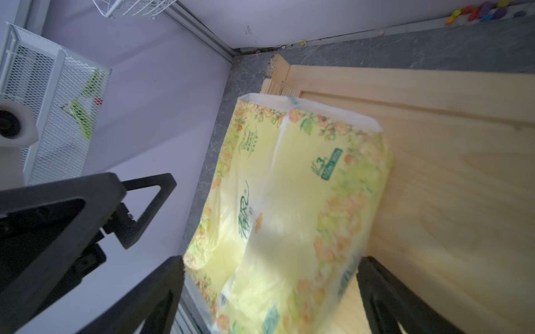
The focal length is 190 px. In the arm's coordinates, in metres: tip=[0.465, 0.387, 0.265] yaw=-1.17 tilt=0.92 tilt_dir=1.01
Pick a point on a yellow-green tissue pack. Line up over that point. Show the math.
Yellow-green tissue pack: at (275, 249)
Spot straight below the gripper: (277, 271)
Error right in the image ~ 0.003 m
Error up in the image ~ 0.011 m
Image right, in the arm's axes = (cos(yaw), sin(yaw)) = (cos(-1.17), sin(-1.17)) = (0.390, -0.921)
Image up, in the arm's axes = (-sin(yaw), cos(yaw)) = (0.921, 0.390)
Move = error right * image right + error up * image up = 0.003 * (0.390, -0.921) + 0.011 * (0.921, 0.390) = (0.011, 0.002) m
New position = tip + move = (0.465, 0.387) + (0.011, 0.002) = (0.476, 0.389) m
Length of the move = sqrt(0.011**2 + 0.002**2) = 0.011 m
Lined up before the move (within 0.02 m)? 0.011 < 0.02, so yes
